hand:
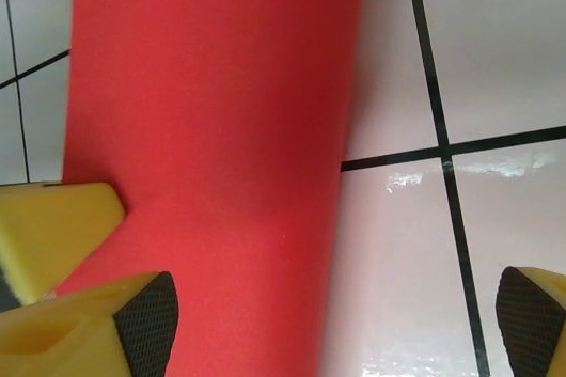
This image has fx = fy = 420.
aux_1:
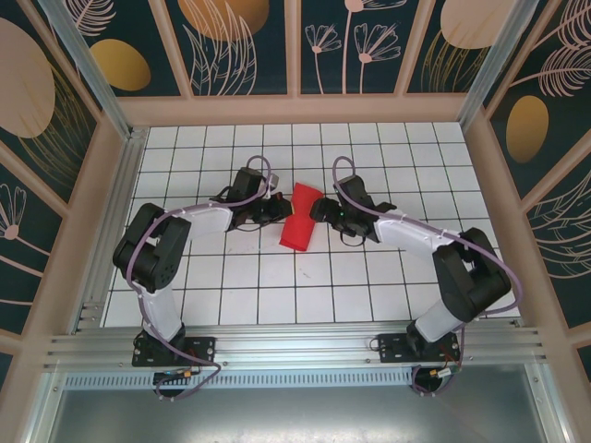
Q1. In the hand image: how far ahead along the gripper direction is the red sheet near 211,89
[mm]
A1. 64 millimetres

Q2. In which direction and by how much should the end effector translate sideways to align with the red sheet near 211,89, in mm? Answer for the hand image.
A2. Left: 41 millimetres

